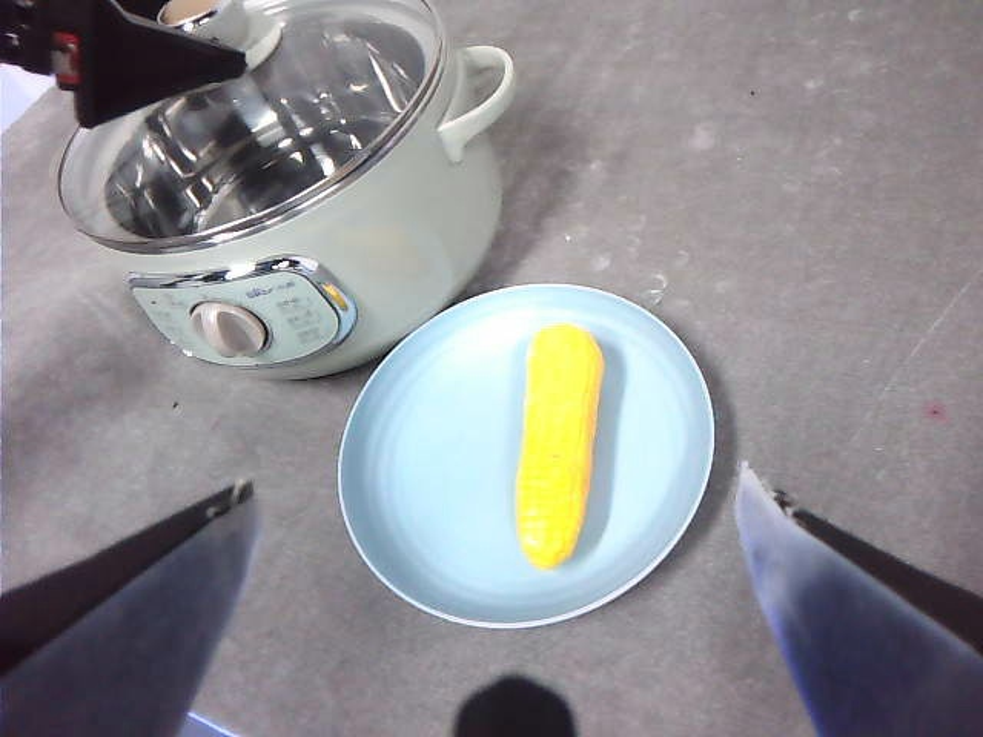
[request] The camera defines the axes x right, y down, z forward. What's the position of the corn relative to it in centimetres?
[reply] (2.7, 3.7, 33.7)
